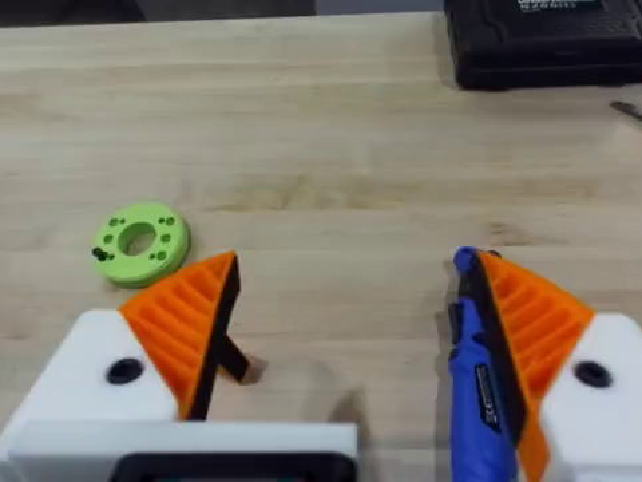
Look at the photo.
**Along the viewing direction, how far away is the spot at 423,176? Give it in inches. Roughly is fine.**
The camera is 20 inches from the spot at 423,176.

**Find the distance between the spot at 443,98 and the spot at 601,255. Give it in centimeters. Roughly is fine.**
Close to 25 centimeters.

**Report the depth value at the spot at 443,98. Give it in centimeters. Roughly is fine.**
The depth is 57 centimeters.

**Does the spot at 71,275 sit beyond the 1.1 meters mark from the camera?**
No

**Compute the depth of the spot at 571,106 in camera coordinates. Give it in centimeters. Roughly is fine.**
The camera is 54 centimeters from the spot at 571,106.

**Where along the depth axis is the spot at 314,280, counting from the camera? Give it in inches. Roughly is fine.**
About 18 inches.

